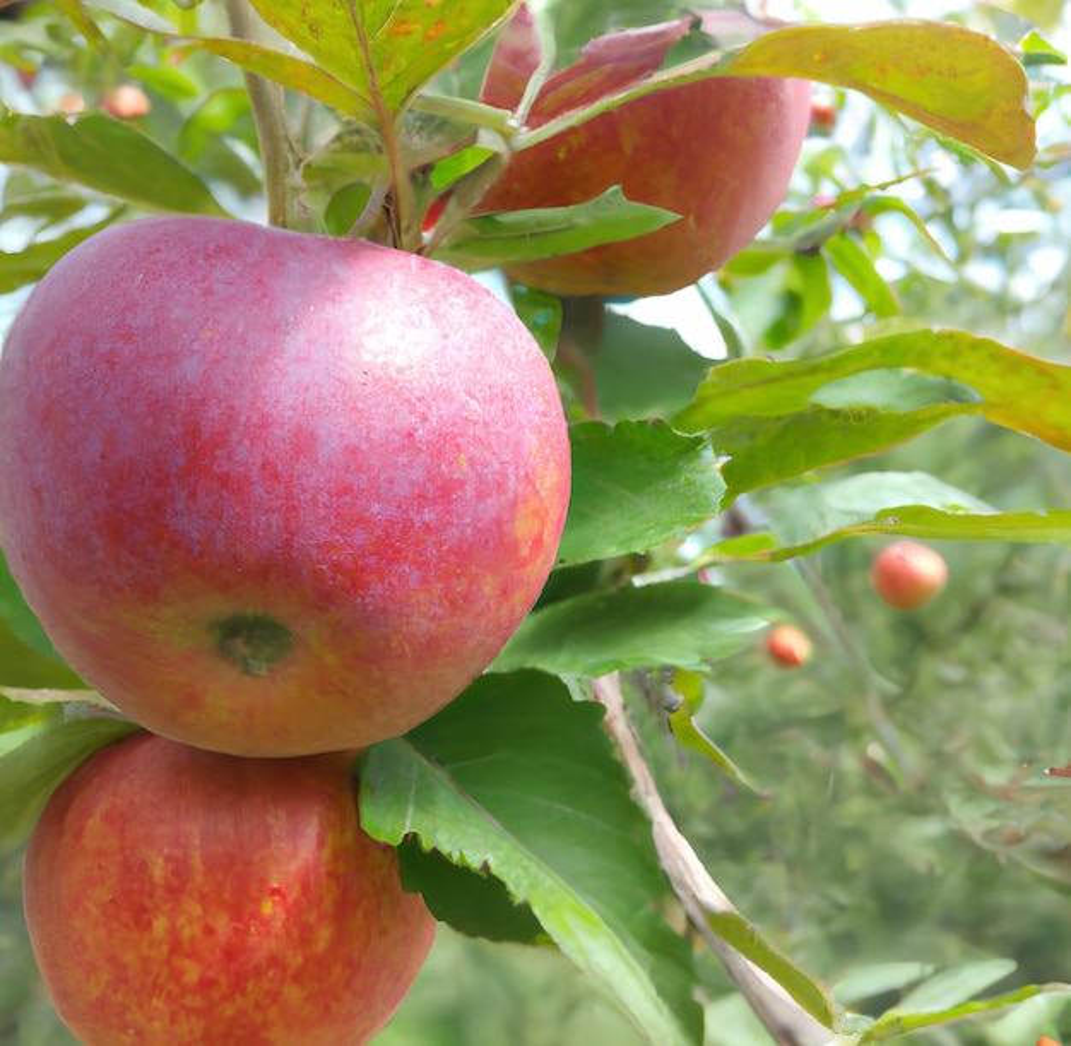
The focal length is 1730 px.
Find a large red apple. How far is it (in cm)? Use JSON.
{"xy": [647, 160], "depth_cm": 38.0}
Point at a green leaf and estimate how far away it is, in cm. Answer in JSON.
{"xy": [881, 72], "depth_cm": 32.3}
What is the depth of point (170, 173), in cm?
37.3
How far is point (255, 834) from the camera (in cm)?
34.3
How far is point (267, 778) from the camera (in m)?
0.348
